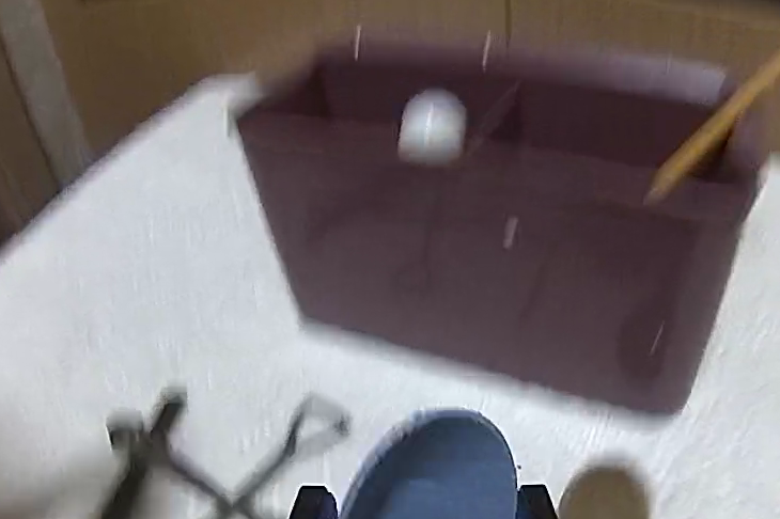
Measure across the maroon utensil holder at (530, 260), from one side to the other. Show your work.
Actual size ≈ 12.7 cm
Edge pixels: (450, 358), (520, 52)
Size in the image = √((520 − 450)² + (358 − 52)²) = 314 px
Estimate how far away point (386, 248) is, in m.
0.24
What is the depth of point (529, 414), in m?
0.26
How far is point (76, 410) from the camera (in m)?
0.28
